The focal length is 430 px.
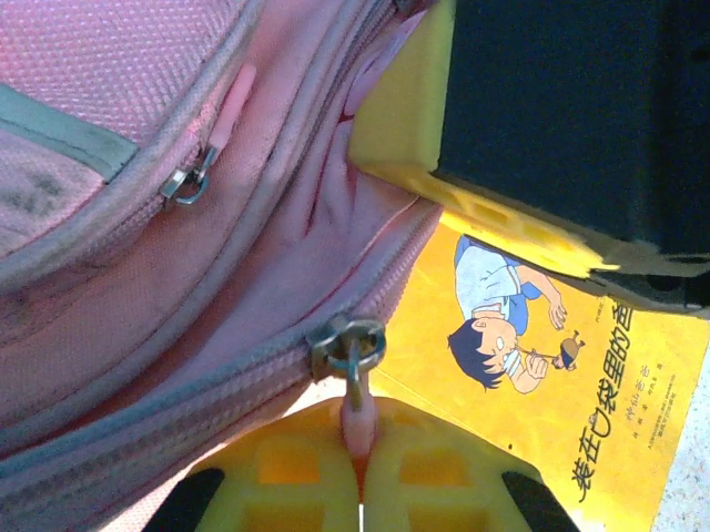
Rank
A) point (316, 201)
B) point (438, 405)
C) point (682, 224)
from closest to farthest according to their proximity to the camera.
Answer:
1. point (682, 224)
2. point (316, 201)
3. point (438, 405)

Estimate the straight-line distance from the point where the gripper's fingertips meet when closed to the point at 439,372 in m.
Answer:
0.112

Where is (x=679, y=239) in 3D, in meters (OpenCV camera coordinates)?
(0.047, -0.004, 0.062)

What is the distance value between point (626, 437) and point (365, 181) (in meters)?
0.225

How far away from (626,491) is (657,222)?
234 millimetres

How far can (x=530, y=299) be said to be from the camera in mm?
220

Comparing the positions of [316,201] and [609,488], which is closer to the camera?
[316,201]

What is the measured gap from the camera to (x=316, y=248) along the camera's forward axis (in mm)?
111

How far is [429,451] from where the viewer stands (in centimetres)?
7.0

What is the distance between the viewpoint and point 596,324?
235mm

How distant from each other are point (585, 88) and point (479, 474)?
0.200 ft

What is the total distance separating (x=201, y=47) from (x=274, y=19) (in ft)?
0.092

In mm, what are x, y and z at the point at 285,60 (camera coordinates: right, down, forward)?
(-20, -60, 125)

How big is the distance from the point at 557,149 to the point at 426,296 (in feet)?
0.442

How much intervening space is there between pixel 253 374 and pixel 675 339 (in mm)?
277

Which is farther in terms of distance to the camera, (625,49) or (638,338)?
(638,338)

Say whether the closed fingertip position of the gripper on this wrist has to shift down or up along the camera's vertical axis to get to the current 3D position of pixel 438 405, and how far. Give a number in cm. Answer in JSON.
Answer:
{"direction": "down", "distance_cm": 2.9}

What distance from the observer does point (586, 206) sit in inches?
2.55

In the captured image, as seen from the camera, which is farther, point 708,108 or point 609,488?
point 609,488

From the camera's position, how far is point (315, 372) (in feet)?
0.274

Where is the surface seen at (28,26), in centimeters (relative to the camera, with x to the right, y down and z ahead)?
(-7.1, -5.2, 9.3)

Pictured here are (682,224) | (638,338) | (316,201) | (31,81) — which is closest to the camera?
(682,224)

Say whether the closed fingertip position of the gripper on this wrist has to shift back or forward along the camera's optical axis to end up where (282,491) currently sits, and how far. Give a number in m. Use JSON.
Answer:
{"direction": "back", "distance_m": 0.035}

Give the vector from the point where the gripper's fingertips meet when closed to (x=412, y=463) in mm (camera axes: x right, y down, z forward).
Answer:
(8, -2, -23)

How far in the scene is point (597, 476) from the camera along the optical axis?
0.224m

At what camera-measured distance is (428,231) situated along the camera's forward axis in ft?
0.345

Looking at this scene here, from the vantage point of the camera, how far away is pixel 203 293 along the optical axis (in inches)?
4.64
